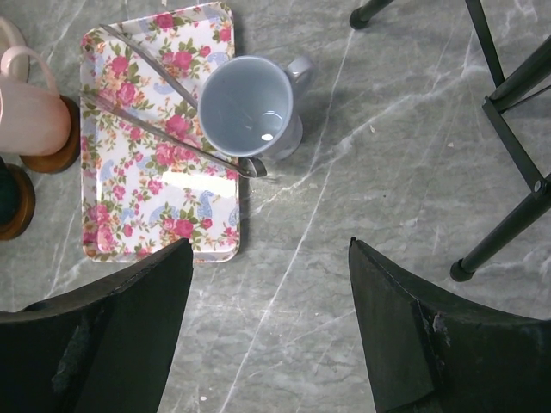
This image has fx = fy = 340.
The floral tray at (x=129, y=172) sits 334 millimeters from the gripper's fingertips.
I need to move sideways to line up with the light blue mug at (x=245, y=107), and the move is 30 millimeters to the left.
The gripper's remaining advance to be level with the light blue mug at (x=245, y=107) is 193 millimeters.
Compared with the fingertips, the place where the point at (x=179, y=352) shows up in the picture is lower.
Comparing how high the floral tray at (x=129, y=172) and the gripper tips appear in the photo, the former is higher.
